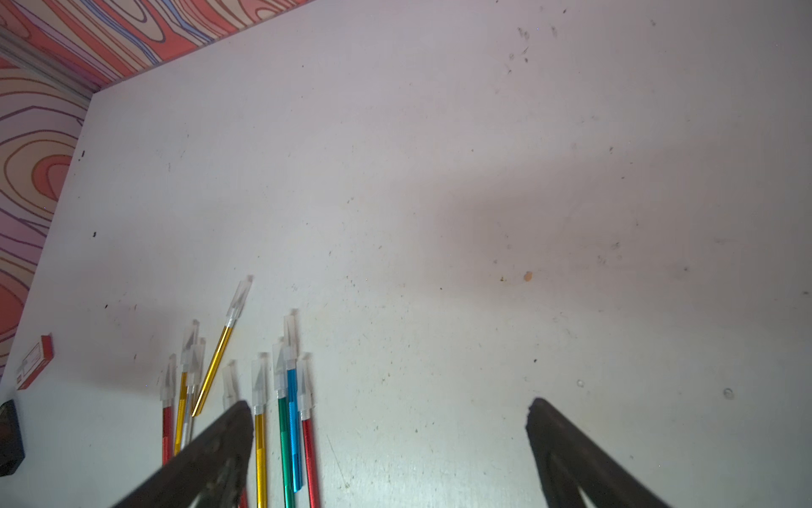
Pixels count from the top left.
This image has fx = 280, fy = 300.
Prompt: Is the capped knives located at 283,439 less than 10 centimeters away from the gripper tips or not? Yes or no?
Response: no

